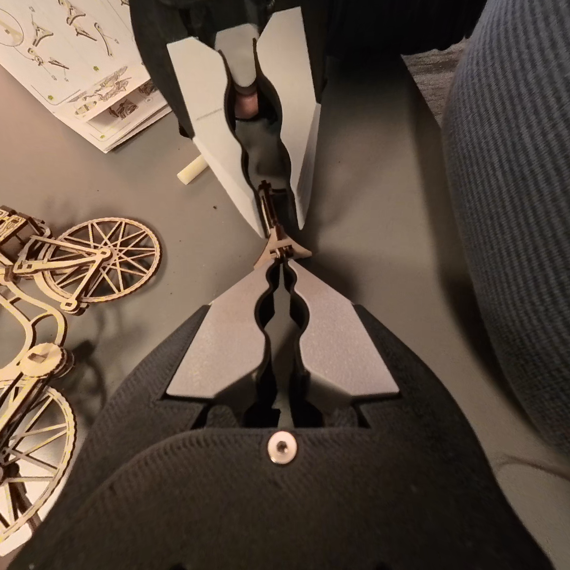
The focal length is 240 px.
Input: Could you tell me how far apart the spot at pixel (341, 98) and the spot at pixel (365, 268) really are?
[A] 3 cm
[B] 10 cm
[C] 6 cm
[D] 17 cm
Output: D
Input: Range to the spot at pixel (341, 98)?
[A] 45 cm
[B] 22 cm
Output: B
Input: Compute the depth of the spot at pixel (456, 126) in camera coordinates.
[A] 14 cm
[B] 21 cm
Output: A
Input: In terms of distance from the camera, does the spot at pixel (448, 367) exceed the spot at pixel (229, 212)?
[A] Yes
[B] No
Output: B
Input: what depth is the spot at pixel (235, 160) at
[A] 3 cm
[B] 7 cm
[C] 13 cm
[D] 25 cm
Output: C
